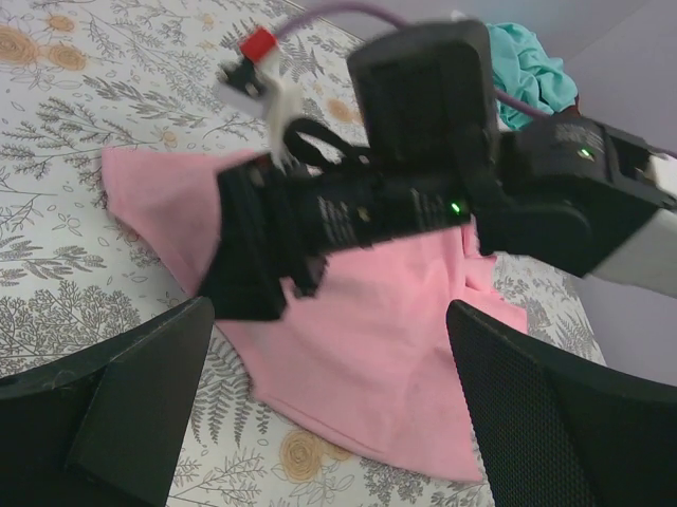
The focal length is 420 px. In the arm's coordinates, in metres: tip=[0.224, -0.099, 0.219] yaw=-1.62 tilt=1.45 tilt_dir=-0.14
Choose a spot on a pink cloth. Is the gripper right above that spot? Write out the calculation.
Pink cloth: at (355, 363)
Spot straight below the gripper: (160, 403)
Gap right in the image ≈ 0.173 m
Gap up in the image ≈ 0.060 m
Image right, in the arm's axes = (cos(yaw), sin(yaw)) = (cos(-1.62), sin(-1.62)) = (-0.049, -0.999)
Image up, in the arm's axes = (-sin(yaw), cos(yaw)) = (0.999, -0.049)
Move = gap right * image right + gap up * image up = 0.173 * (-0.049, -0.999) + 0.060 * (0.999, -0.049) = (0.051, -0.176) m
Target = tip + move = (0.224, -0.099) + (0.051, -0.176) = (0.275, -0.275) m
Length of the move = sqrt(0.051^2 + (-0.176)^2) = 0.183 m
Lined up (within 0.02 m)? 0.183 >= 0.02, so no
